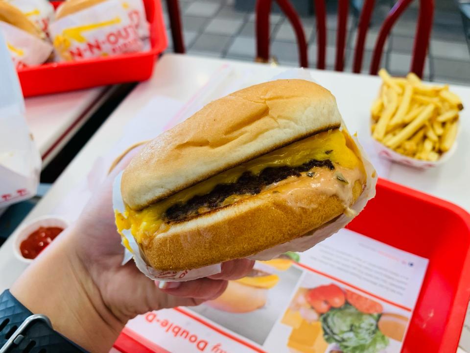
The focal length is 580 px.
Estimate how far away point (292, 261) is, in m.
0.340
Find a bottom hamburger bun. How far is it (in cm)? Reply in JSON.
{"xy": [261, 218], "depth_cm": 23.6}
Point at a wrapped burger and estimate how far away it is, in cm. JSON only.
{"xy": [242, 181], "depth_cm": 24.6}
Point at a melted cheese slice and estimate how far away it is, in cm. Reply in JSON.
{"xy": [276, 158], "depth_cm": 24.8}
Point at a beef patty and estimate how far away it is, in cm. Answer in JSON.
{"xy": [240, 189], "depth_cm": 24.4}
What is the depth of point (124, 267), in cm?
31.4
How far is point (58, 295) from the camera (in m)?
0.302
